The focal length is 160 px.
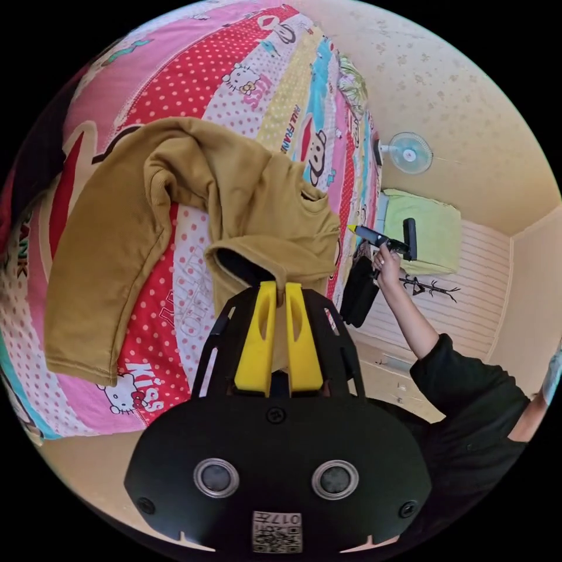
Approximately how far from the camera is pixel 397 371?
159.5 centimetres

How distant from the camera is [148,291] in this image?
0.17m

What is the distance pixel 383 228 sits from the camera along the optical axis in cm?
177.2

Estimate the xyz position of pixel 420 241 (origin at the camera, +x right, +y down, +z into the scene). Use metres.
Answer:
(1.724, -0.571, 1.591)

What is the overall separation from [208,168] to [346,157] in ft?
2.15

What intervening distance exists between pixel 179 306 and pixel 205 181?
16.9cm

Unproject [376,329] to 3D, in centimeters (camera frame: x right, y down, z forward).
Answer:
(149.1, 67.9, 234.4)

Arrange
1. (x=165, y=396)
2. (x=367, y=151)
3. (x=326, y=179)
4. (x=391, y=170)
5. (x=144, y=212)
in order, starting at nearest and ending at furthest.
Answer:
1. (x=144, y=212)
2. (x=165, y=396)
3. (x=326, y=179)
4. (x=367, y=151)
5. (x=391, y=170)

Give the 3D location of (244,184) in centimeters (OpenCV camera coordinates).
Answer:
(-4.9, -13.4, 18.9)

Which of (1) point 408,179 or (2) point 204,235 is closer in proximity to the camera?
(2) point 204,235

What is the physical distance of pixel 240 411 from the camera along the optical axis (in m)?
0.05

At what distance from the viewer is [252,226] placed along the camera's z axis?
245 mm

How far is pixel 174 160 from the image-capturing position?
11.8cm

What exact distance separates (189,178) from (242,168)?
68 mm

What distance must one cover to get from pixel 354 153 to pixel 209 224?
0.81 meters

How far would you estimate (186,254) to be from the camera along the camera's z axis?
202mm

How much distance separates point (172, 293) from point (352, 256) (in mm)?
838

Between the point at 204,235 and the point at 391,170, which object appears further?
the point at 391,170

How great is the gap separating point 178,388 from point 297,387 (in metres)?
0.27

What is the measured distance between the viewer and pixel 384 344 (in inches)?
87.99

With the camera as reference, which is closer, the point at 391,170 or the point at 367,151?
the point at 367,151

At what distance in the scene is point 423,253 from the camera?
5.260 feet

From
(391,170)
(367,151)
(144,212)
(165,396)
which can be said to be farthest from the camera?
(391,170)
